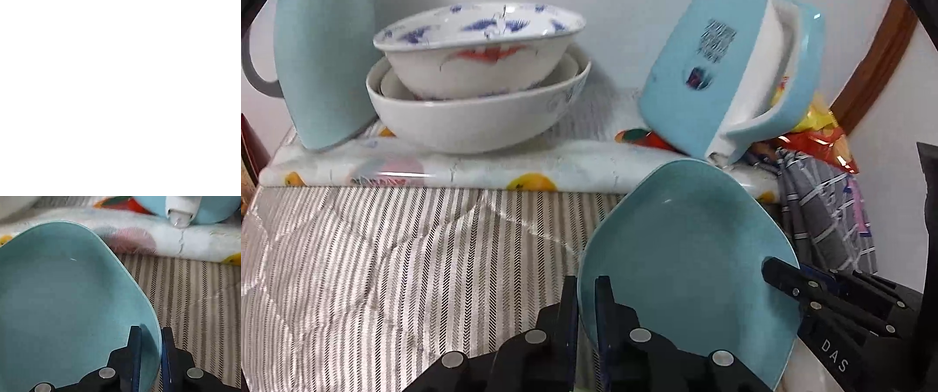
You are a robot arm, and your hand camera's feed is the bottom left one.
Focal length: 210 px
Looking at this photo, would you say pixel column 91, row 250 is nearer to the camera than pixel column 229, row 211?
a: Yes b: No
a: Yes
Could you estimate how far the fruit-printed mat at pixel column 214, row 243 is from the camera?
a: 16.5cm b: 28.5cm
a: 16.5cm
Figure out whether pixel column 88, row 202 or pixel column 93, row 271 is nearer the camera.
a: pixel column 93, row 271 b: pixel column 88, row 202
a: pixel column 93, row 271
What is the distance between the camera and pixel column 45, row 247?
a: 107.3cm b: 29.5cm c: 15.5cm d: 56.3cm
c: 15.5cm
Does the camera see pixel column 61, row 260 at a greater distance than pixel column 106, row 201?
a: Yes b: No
b: No
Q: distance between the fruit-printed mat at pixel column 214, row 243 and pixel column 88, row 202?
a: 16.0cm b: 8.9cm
a: 16.0cm
